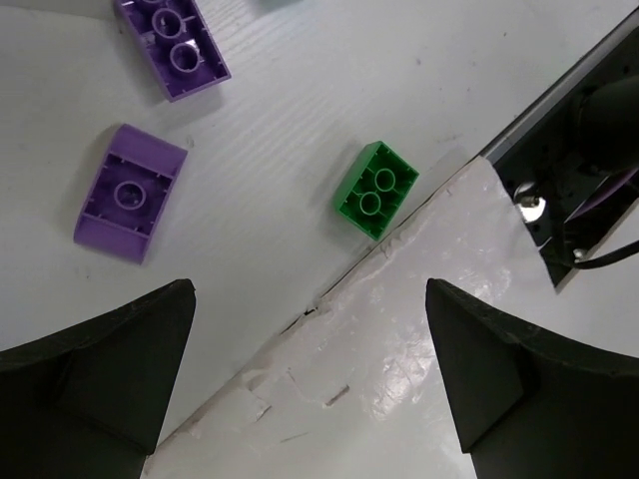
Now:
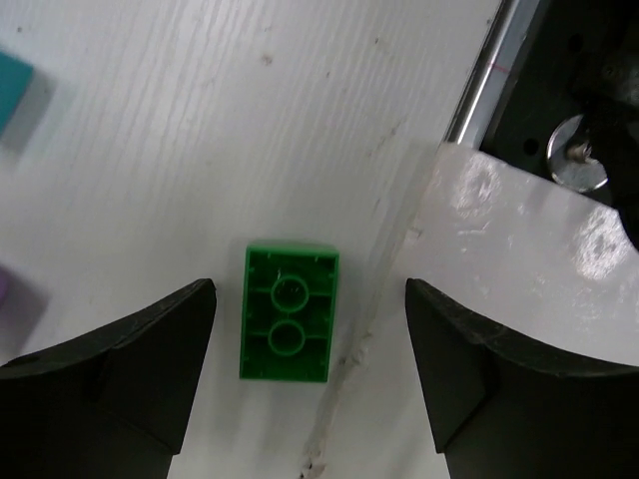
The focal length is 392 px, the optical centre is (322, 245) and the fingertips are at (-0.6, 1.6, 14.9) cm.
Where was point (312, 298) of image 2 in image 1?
[392, 190]
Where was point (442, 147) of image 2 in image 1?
[478, 157]
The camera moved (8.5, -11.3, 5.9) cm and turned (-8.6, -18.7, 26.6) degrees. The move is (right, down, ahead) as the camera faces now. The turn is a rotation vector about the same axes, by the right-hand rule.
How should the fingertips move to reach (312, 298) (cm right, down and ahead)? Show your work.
Same point in image 1: (392, 190)
Lens distortion: small
Without the rotation = (392, 190) rotated by (8.6, 18.7, -26.6) degrees = (485, 58)
Parallax in y = 58 - 298 = -240 px
Pixels from centre = 58 - 245 = -187 px
Depth = (focal length * move down - pixels from centre * move ahead) / parallax = (392 * (-11.3) - (-187) * 5.9) / (-240) = (-4429.6 - (-1103.3)) / (-240) = -3326.3 / (-240) = 13.9 cm
Right of the camera = (x - centre x) * depth / focal length = (312 - 322) * 13.9 / 392 = -0.4 cm
Down from the camera = (y - centre y) * depth / focal length = (298 - 245) * 13.9 / 392 = 1.9 cm
Offset = (right, down, depth) - fingertips = (-0.4, 1.9, 13.9) - (-0.6, 1.6, 14.9) = (0.2, 0.3, -1.0) cm
Between the fingers? yes
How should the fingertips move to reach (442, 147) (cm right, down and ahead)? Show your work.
Same point in image 1: (478, 157)
Lens distortion: small
Without the rotation = (478, 157) rotated by (8.6, 18.7, -26.6) degrees = (574, -44)
Parallax in y = -44 - 147 = -191 px
Pixels from centre = -44 - 245 = -289 px
Depth = (focal length * move down - pixels from centre * move ahead) / parallax = (392 * (-11.3) - (-289) * 5.9) / (-191) = (-4429.6 - (-1705.1)) / (-191) = -2724.5 / (-191) = 14.3 cm
Right of the camera = (x - centre x) * depth / focal length = (442 - 322) * 14.3 / 392 = 4.4 cm
Down from the camera = (y - centre y) * depth / focal length = (147 - 245) * 14.3 / 392 = -3.6 cm
Offset = (right, down, depth) - fingertips = (4.4, -3.6, 14.3) - (-0.6, 1.6, 14.9) = (5.0, -5.2, -0.6) cm
Between the fingers? no
